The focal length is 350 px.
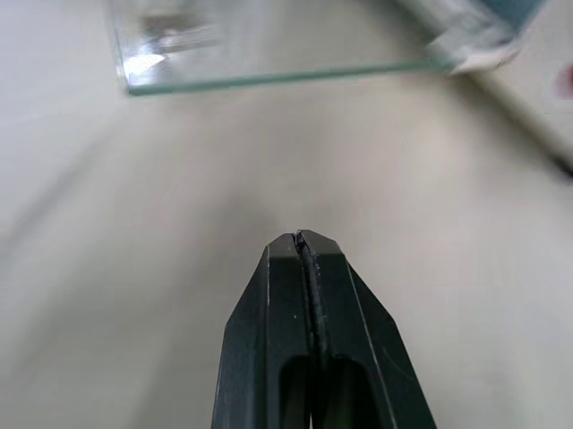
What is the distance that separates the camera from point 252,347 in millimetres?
59

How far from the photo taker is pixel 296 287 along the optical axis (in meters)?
0.067

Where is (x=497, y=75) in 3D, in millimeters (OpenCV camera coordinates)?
(93, -60, 151)

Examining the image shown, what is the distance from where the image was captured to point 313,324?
0.063 metres

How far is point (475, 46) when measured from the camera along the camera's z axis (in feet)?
0.492

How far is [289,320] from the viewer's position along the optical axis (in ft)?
0.199

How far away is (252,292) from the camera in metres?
0.070

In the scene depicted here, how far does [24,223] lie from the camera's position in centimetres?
12.1

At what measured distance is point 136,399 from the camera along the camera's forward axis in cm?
8.9

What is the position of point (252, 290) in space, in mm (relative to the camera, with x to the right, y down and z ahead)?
(-6, 16, 71)

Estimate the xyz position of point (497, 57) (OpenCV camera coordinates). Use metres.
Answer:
(0.091, -0.066, 0.146)

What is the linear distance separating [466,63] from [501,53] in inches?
0.52

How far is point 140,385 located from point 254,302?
4.8cm

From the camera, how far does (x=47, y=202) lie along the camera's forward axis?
0.127 m
